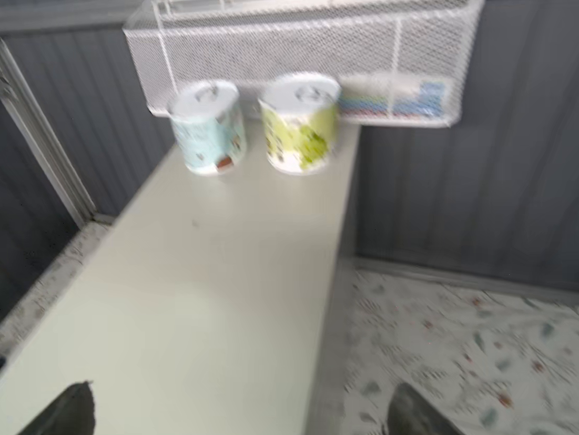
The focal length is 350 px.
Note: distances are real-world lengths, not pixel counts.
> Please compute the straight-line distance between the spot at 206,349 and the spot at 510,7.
Estimated: 464 mm.
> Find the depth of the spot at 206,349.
The depth is 233 mm.
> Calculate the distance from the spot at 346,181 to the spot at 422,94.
roughly 128 mm
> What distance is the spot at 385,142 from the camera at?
It's 570 mm away.
